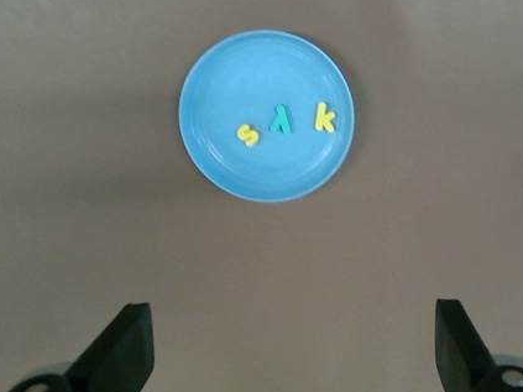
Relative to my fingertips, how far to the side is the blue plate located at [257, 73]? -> Left: 69 millimeters.
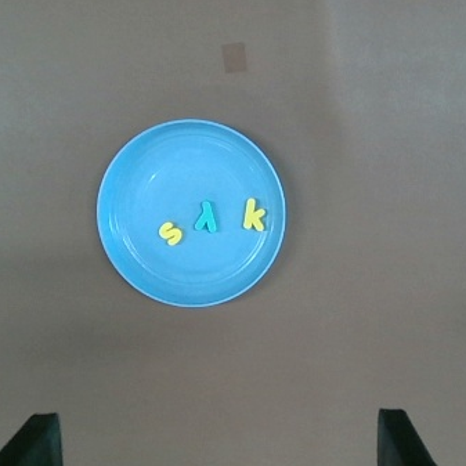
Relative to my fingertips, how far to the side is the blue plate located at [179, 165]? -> Left: 72 millimeters.
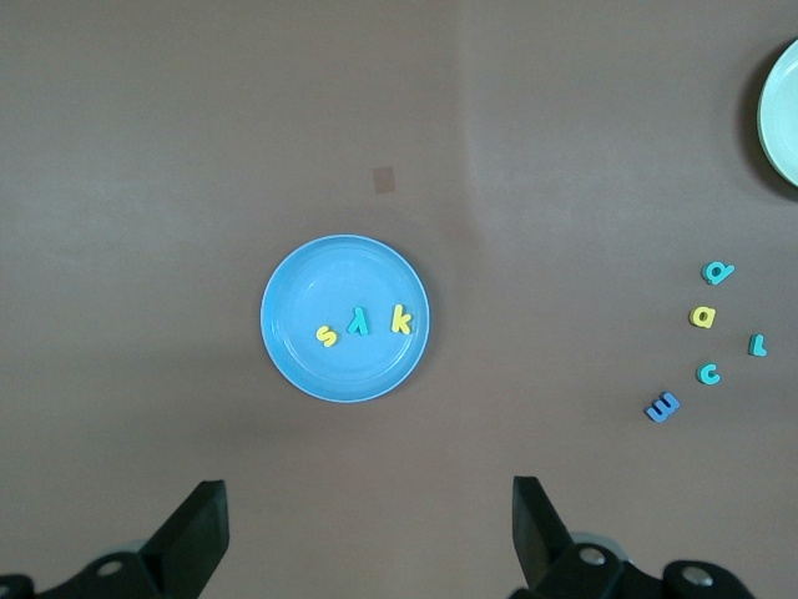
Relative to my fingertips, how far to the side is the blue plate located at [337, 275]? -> Left: 69 millimeters.
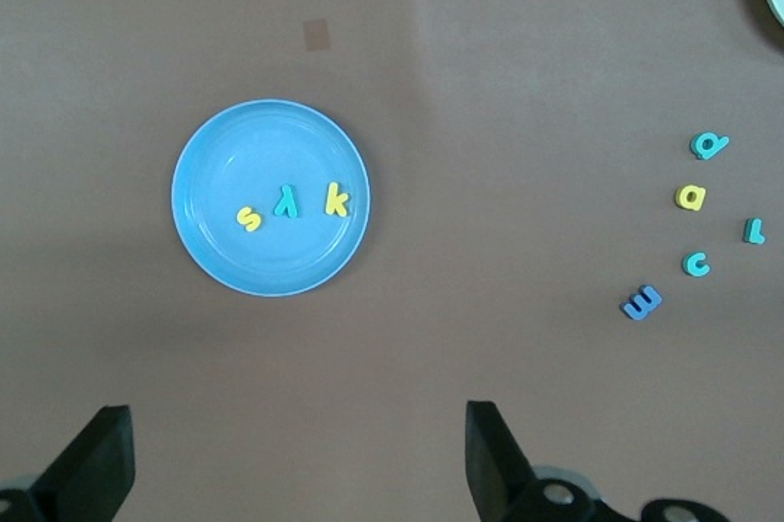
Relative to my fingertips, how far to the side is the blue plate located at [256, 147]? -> Left: 73 millimeters.
